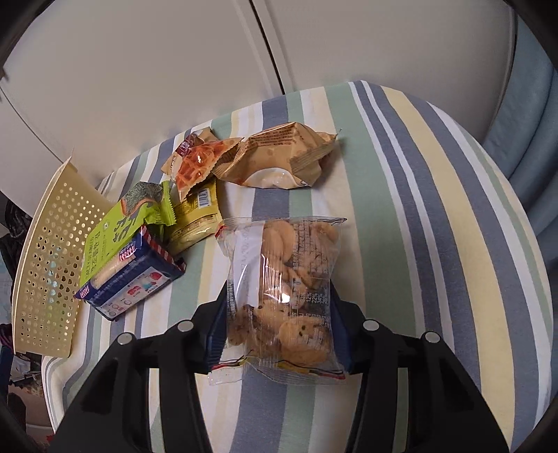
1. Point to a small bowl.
Not in this picture
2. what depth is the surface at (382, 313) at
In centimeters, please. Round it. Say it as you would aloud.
Eleven centimetres
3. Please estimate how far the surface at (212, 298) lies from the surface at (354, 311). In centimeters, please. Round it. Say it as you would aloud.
Ten centimetres
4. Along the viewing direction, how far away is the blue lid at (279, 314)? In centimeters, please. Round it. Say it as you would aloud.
Blue lid not found
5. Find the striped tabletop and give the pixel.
(436, 209)
